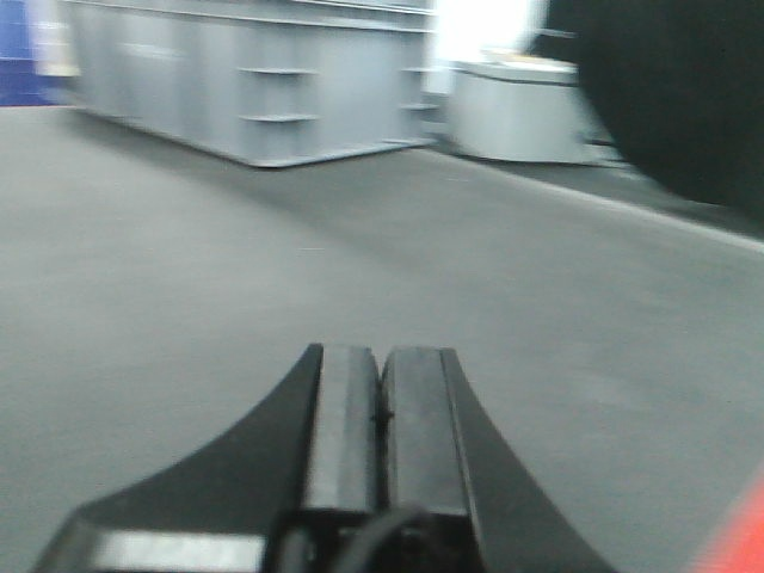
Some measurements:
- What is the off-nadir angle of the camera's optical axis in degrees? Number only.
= 65
